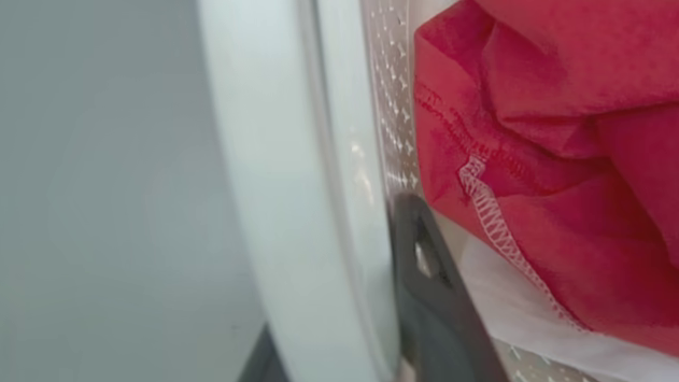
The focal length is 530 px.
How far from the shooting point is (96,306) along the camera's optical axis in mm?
213

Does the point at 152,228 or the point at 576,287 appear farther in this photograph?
the point at 152,228

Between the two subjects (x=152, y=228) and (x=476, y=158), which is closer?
(x=476, y=158)

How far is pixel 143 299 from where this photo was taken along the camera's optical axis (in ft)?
0.70

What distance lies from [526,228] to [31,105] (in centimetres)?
19.7

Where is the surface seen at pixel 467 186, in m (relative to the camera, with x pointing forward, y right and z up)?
(0.149, 0.037, 0.001)

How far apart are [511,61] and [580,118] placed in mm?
25

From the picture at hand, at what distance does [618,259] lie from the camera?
12.6cm

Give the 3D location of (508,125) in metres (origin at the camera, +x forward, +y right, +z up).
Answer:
(0.146, 0.047, 0.018)

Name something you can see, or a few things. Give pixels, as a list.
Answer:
- white side handle (262, 51)

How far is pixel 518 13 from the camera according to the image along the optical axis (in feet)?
0.45

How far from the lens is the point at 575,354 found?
14.0 centimetres

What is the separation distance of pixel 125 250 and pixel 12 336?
0.06 meters

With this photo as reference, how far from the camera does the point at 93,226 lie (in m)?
0.21

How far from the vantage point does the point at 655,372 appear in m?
0.13

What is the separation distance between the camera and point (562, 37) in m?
0.13

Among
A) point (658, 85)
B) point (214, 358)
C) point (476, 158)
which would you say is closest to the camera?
point (658, 85)

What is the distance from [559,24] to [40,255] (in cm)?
20.5
